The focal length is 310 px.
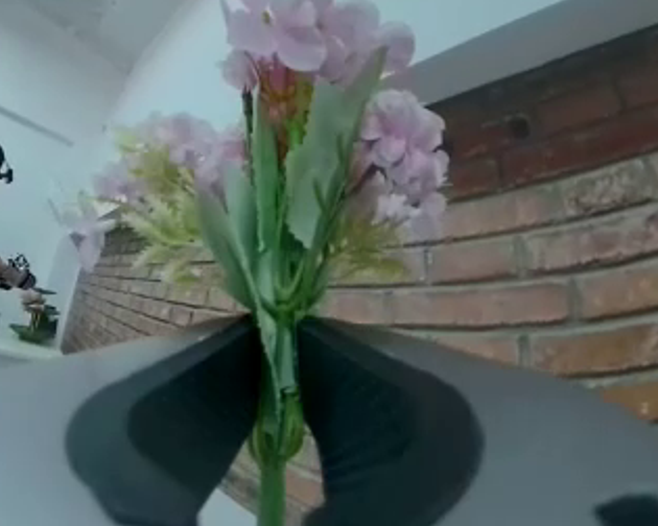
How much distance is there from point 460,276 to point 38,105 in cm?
284.7

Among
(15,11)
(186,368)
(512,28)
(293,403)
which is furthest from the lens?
(15,11)

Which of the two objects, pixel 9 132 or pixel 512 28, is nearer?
pixel 512 28

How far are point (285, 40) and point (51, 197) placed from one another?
8.519 ft

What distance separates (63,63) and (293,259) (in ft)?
9.994

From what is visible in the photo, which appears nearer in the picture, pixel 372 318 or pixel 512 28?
pixel 512 28

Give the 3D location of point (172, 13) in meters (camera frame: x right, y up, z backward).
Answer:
(-1.171, 1.821, -1.670)

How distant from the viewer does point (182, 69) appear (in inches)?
38.18

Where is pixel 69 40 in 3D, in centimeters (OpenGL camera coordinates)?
(-219.0, 173.6, -165.2)

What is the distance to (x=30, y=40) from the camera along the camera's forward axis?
4.577 feet

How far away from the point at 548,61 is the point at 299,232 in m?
0.449

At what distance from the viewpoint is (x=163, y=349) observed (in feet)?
0.250

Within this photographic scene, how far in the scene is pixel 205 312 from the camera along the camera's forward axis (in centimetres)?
75.8

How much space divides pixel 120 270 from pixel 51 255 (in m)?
1.109

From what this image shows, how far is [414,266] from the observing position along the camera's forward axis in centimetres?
45.9

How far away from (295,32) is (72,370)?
11.5cm

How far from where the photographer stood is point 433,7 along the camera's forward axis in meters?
0.321

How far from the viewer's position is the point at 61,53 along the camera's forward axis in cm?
162.2

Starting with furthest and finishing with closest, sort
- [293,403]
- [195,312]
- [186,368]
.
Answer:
[195,312] → [293,403] → [186,368]

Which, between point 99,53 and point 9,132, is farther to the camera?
point 99,53

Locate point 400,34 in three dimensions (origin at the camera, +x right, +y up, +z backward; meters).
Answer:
(0.030, 0.083, -0.096)

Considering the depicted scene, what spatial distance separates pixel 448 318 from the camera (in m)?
0.418

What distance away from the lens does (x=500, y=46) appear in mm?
303
